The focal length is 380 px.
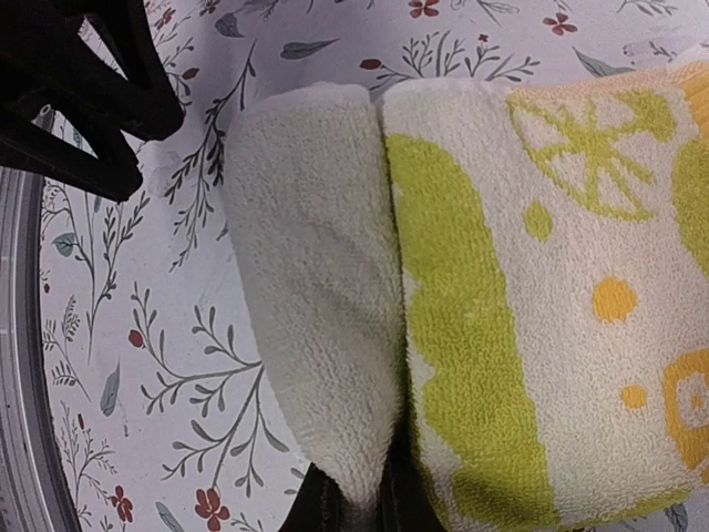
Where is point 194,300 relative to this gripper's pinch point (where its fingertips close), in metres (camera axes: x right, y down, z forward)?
(-0.063, -0.038, 0.041)

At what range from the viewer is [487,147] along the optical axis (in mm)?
88

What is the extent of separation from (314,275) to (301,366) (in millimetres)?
20

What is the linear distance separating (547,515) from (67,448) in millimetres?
229

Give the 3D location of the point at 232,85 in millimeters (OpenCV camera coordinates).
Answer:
(-56, -80, 152)

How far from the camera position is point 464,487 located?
73mm

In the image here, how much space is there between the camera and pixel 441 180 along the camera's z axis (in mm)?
88

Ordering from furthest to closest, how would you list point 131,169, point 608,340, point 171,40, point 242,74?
point 171,40, point 242,74, point 131,169, point 608,340

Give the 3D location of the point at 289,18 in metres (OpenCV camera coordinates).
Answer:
(-0.031, -0.115, 0.150)

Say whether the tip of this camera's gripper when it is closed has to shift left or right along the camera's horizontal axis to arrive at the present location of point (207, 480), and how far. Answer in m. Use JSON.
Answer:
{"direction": "left", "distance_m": 0.057}

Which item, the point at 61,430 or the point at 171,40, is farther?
the point at 171,40

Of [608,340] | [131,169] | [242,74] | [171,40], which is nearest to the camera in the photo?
[608,340]

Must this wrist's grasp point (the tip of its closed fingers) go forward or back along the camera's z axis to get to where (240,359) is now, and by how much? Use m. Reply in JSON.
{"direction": "forward", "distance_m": 0.030}

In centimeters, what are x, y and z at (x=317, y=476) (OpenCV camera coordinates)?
(-0.8, 4.5, 7.1)

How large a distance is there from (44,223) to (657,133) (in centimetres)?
31.9

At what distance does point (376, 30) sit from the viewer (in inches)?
5.20

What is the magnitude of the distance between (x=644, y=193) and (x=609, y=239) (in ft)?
0.06

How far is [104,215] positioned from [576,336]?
0.21 metres

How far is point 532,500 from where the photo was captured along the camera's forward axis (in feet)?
0.22

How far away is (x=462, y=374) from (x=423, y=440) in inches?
0.70

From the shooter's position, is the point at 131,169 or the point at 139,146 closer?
the point at 131,169

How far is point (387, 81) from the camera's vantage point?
0.12m

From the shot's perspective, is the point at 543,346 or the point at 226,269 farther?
the point at 226,269

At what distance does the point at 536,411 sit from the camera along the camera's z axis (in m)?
0.07

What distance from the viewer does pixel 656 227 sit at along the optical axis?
0.08 meters

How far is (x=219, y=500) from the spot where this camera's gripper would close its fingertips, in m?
0.07

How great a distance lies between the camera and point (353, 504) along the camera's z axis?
0.06 m
